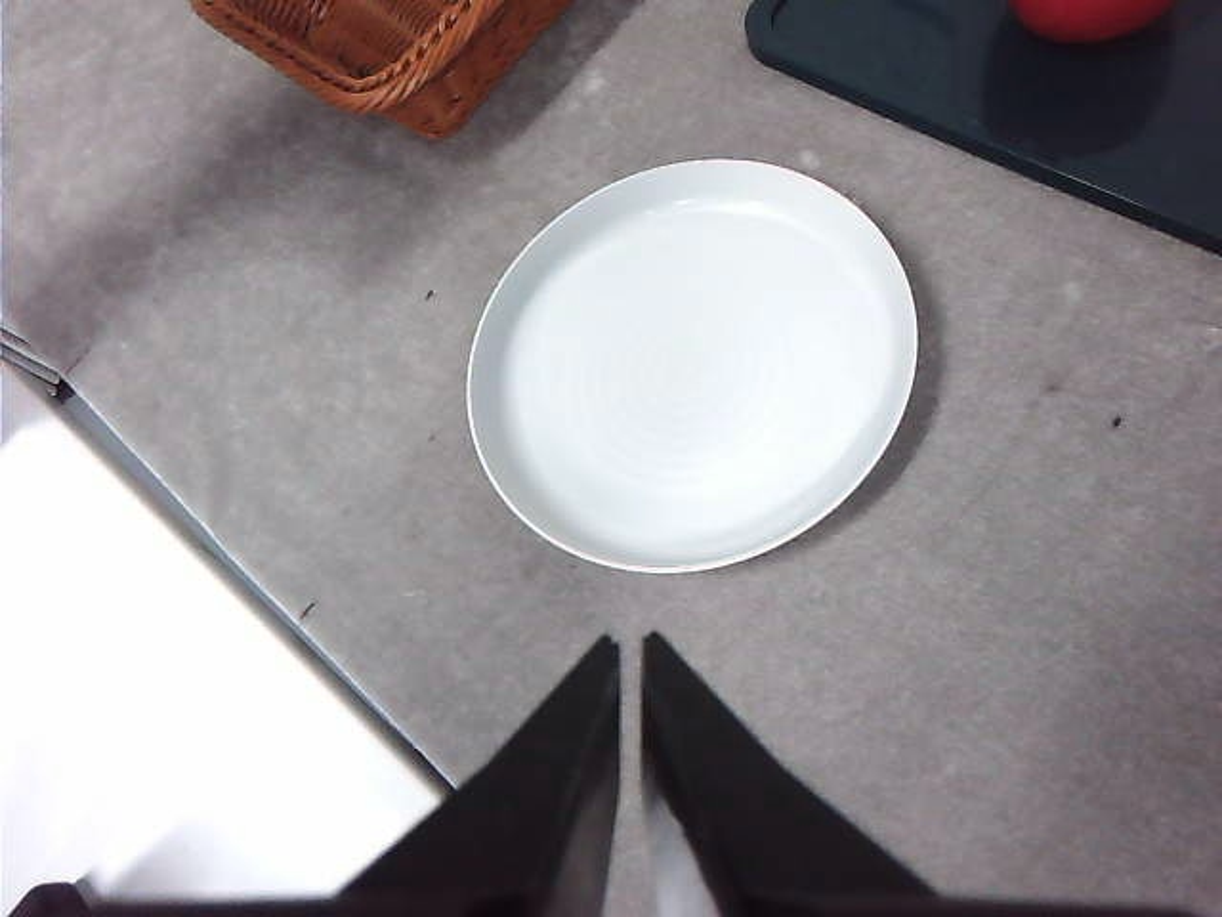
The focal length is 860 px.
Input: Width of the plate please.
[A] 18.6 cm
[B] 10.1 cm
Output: A
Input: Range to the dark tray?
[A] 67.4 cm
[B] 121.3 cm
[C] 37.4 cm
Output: C
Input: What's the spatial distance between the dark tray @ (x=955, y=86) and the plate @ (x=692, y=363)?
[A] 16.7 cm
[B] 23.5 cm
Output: A
